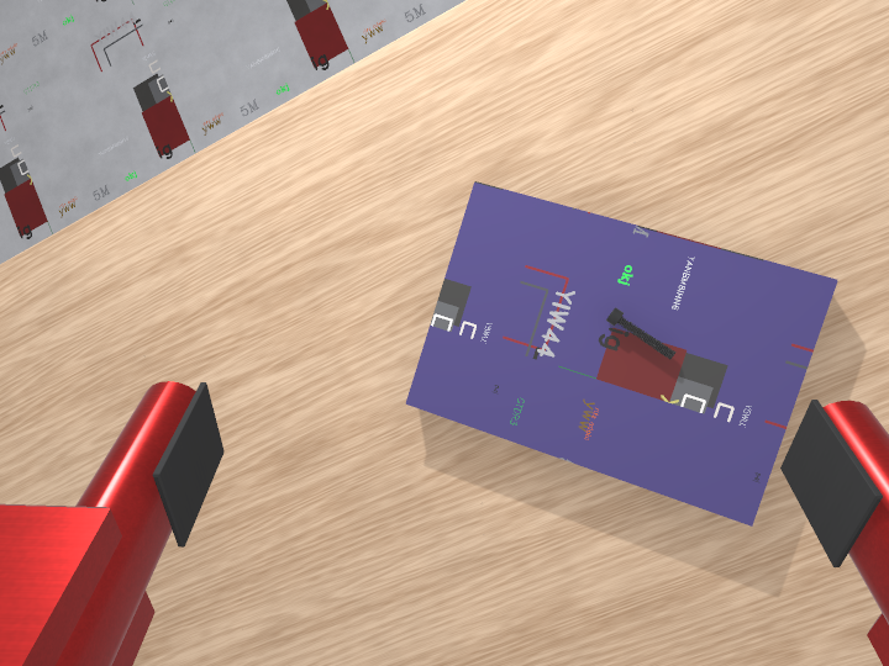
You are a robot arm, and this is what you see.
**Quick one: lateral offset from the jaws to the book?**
Just about 74 millimeters to the right.

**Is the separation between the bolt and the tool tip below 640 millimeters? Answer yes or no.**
Yes

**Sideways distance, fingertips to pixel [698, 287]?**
128 millimeters to the right or so.

